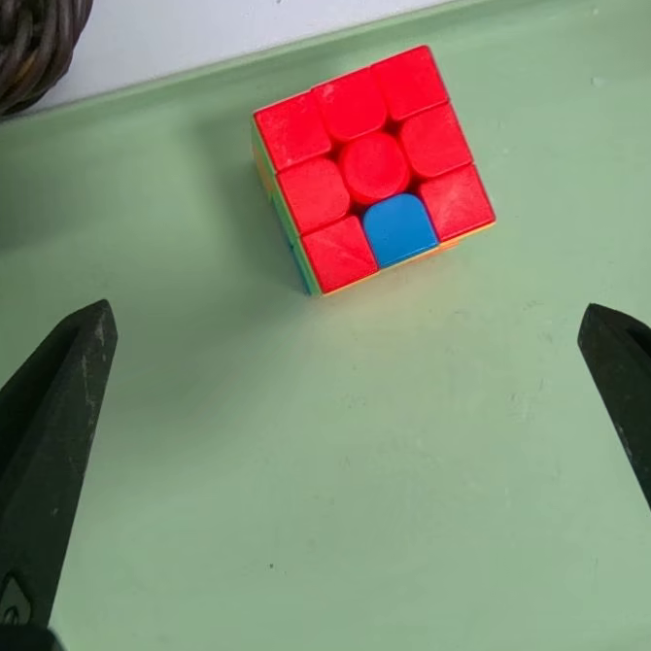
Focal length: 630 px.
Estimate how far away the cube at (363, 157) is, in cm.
18.0
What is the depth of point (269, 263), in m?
0.23
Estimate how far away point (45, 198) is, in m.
0.23
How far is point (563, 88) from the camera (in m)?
0.24
